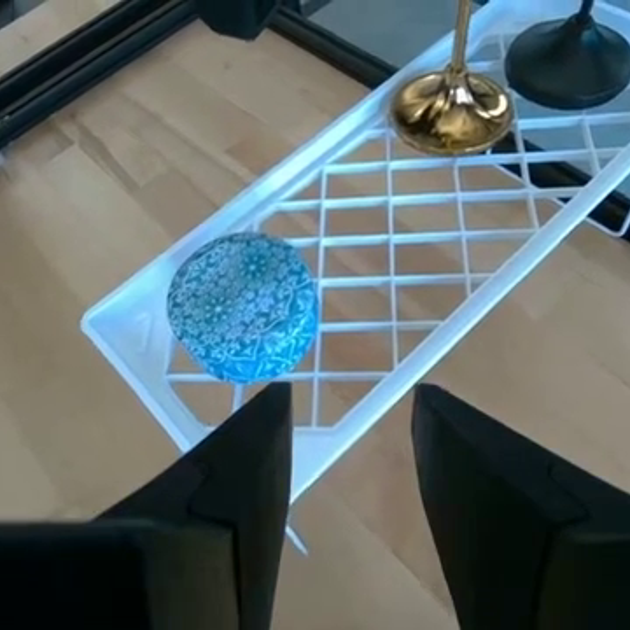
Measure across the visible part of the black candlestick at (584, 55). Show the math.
True size ≈ 6.4 cm
Opposite edges: (516, 90), (622, 37)
Apparent size = sqrt((622 - 516)^2 + (90 - 37)^2) = 119 px
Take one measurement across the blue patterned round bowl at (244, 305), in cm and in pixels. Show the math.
True size ≈ 5.9 cm
Opposite edges: (180, 340), (310, 276)
Apparent size = sqrt((310 - 180)^2 + (340 - 276)^2) = 145 px
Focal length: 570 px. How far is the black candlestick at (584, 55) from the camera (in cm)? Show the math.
Distance from the camera = focal length * true size / apparent size = 570 * 6.4 / 119 = 30.7 cm
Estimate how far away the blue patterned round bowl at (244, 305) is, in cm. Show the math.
Distance from the camera = focal length * true size / apparent size = 570 * 5.9 / 145 = 23.2 cm
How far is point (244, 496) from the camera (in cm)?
6.4
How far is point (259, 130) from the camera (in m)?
0.544
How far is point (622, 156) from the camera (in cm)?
28.7
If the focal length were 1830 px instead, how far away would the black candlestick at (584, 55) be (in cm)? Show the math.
Distance from the camera = focal length * true size / apparent size = 1830 * 6.4 / 119 = 98.4 cm
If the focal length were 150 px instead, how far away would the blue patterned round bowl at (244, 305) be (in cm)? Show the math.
Distance from the camera = focal length * true size / apparent size = 150 * 5.9 / 145 = 6.1 cm
